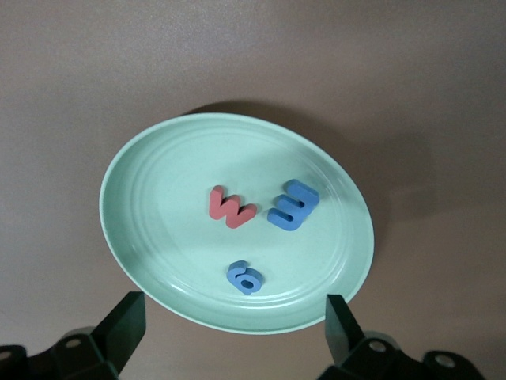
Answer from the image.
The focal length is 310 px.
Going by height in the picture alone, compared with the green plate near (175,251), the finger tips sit lower.
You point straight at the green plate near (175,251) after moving 60 mm left and 3 mm up.
